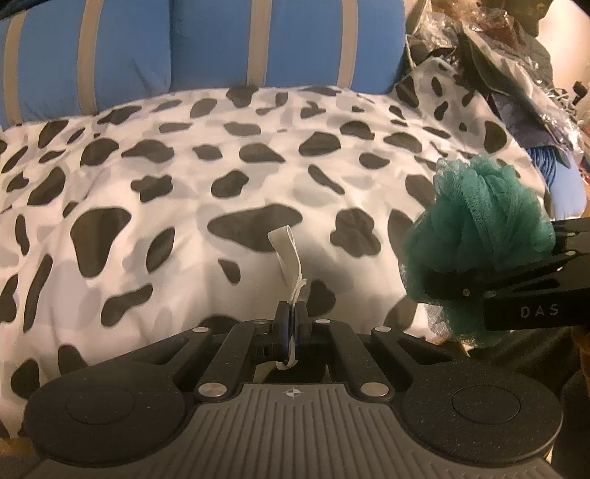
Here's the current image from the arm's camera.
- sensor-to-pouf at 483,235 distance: 12.5 centimetres
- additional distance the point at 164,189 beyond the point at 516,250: 21.0 centimetres
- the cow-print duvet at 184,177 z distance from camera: 35.2 centimetres
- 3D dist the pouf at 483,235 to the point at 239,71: 59.2 centimetres
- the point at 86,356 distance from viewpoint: 18.4 centimetres
